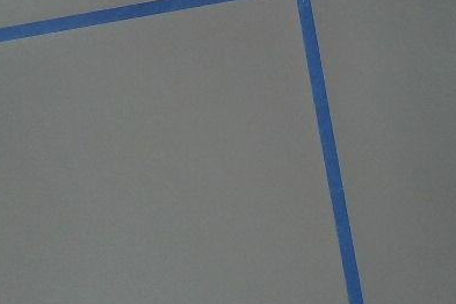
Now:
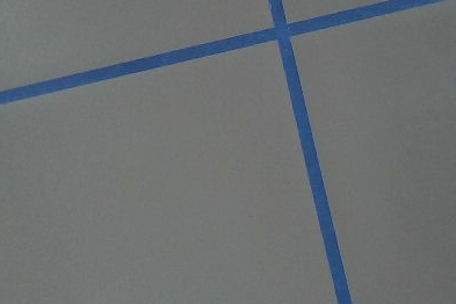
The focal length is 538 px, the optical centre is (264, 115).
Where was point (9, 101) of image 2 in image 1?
[10, 39]
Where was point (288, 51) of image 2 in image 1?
[305, 2]
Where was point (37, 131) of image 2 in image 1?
[38, 72]
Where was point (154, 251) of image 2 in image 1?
[156, 202]
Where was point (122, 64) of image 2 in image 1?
[130, 6]
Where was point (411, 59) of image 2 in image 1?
[433, 18]
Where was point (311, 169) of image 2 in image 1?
[322, 127]
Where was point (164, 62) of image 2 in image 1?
[174, 6]
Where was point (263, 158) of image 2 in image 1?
[274, 112]
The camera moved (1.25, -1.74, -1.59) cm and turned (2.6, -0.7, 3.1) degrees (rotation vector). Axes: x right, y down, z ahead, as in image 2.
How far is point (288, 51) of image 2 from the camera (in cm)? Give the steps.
Same point in image 1: (305, 2)
Lens distortion: small
Corrected for the turn = (305, 2) rotated by (-2.6, 0.7, -3.1) degrees = (306, 25)
Disparity in y = 25 - 51 = -26 px
Pixels from centre = 25 - 115 = -90 px
Depth = (focal length · move down - pixels from centre · move ahead) / disparity = (538 · (-1.74) - (-90) · (-1.59)) / (-26) = (-936.12 - 143.1) / (-26) = -1079.22 / (-26) = 41.5 cm
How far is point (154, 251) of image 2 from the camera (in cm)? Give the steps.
Same point in image 1: (156, 202)
Lens distortion: small
Corrected for the turn = (156, 202) rotated by (-2.6, 0.7, -3.1) degrees = (167, 233)
Disparity in y = 233 - 251 = -18 px
Pixels from centre = 233 - 115 = 118 px
Depth = (focal length · move down - pixels from centre · move ahead) / disparity = (538 · (-1.74) - 118 · (-1.59)) / (-18) = (-936.12 - (-187.62)) / (-18) = -748.5 / (-18) = 41.6 cm
